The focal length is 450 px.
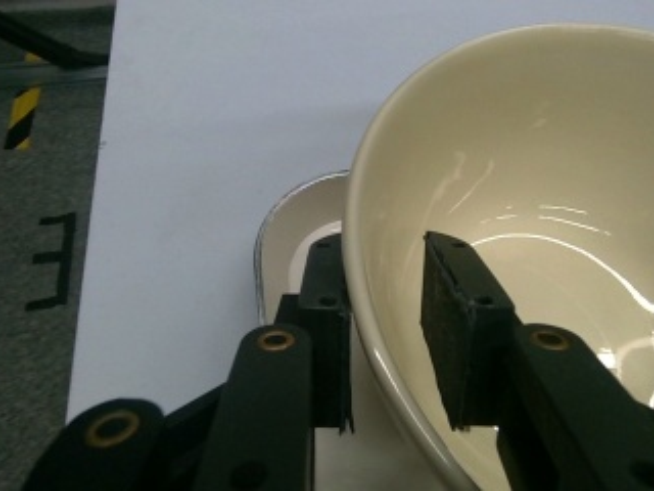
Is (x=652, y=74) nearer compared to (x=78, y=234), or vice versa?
(x=652, y=74)

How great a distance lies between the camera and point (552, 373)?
0.191 ft

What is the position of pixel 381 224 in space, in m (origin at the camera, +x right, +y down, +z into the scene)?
(0.011, -0.004, 0.086)

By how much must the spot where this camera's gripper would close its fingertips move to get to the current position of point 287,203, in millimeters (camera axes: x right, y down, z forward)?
(-26, -20, 24)

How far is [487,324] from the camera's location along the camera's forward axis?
67mm

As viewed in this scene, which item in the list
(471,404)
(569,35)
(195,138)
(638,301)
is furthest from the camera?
(195,138)

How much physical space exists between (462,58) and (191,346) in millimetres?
108

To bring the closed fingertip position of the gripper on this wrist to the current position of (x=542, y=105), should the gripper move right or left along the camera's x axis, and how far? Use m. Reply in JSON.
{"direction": "right", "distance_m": 0.043}

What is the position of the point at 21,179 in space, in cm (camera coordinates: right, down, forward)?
(-64.0, -13.9, 94.6)

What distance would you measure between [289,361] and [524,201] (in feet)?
0.331

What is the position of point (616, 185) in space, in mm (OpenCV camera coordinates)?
(85, -18, 126)

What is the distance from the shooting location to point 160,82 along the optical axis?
18.9 cm

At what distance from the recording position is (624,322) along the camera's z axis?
0.418 ft

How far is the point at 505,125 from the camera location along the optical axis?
0.116 metres

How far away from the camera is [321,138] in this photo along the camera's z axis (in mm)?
175

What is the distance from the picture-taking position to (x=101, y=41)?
3.756 ft

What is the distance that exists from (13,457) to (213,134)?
0.771 metres

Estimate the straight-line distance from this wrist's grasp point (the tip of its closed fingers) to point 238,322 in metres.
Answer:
0.051

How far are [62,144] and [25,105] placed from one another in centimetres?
16.4

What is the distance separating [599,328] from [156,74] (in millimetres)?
192

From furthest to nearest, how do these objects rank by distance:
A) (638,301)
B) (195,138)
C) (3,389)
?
(3,389)
(195,138)
(638,301)

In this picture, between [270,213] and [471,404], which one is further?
[270,213]

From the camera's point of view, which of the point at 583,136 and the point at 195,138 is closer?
the point at 583,136

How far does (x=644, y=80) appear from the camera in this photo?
10.8 centimetres

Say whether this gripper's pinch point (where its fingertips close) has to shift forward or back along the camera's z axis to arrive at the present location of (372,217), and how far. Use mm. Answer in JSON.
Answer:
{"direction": "back", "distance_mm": 33}

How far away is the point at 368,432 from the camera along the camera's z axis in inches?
4.77
